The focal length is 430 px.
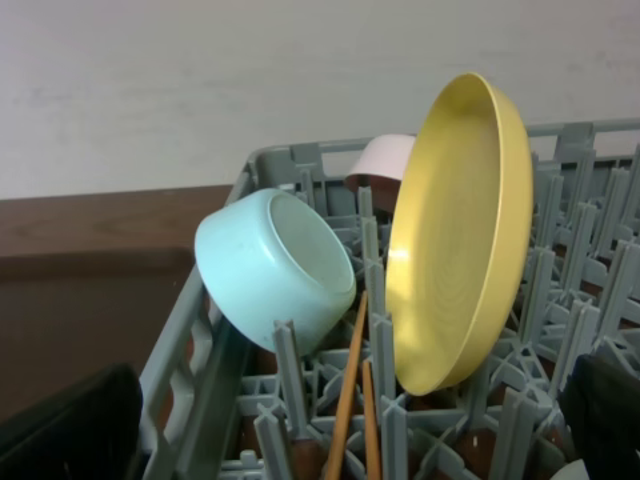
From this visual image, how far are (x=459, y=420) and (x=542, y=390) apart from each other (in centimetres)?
6.0

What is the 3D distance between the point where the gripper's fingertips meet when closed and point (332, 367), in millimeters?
207

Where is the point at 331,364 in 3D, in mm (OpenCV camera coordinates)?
(9, 89, 310)

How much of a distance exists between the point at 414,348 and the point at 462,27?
414 millimetres

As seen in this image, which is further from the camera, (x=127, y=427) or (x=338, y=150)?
(x=338, y=150)

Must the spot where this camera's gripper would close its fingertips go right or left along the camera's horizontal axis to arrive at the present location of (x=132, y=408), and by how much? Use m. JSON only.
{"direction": "left", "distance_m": 0.046}

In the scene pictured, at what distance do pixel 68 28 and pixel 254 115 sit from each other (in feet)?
0.796

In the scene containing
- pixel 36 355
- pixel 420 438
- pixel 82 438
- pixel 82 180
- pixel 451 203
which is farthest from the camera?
pixel 82 180

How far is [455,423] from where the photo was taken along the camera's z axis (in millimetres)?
256

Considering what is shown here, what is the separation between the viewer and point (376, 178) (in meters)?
0.359

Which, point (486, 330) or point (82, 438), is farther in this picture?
point (486, 330)

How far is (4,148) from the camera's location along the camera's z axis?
0.631m

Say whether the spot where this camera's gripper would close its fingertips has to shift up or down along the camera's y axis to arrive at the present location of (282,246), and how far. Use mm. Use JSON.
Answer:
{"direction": "up", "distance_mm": 31}

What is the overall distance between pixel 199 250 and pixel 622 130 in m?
0.431

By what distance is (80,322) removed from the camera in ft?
1.300

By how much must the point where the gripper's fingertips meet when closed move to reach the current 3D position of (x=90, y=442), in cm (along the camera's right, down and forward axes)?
(-4.7, 0.2, -1.4)

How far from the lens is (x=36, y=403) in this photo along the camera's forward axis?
322 mm

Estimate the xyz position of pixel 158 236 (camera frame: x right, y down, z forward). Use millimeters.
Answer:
(-190, -4, 521)

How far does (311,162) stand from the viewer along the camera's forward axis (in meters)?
0.452

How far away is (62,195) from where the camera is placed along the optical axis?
660 millimetres

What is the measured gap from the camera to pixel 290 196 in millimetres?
302

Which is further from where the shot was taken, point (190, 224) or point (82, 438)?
point (190, 224)

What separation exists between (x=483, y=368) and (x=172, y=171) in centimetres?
52.0

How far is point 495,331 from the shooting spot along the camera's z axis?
176mm

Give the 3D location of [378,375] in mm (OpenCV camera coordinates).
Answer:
(32, 74, 237)

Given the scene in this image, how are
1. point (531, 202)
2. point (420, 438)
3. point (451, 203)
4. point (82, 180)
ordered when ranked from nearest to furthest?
1. point (531, 202)
2. point (420, 438)
3. point (451, 203)
4. point (82, 180)

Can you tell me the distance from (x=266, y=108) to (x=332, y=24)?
0.135m
